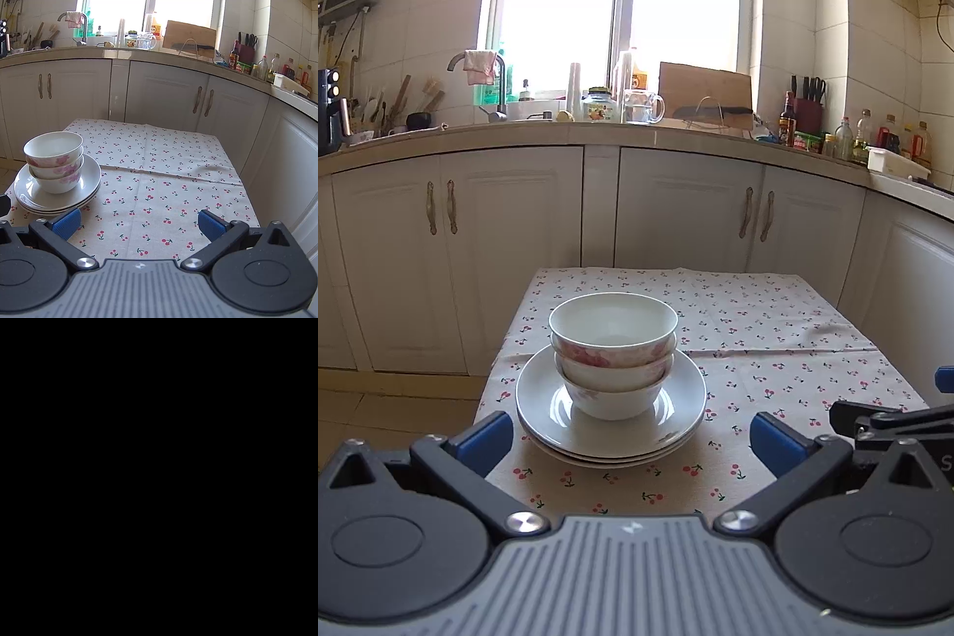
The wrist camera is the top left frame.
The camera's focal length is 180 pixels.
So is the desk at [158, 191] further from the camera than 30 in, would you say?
No.

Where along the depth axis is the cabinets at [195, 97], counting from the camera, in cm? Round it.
The depth is 86 cm.

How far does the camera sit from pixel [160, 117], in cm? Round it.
Close to 91 cm.

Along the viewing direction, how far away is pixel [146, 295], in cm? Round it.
Its depth is about 4 cm.

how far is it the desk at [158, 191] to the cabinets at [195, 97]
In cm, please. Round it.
Close to 63 cm.

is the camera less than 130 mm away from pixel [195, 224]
No.

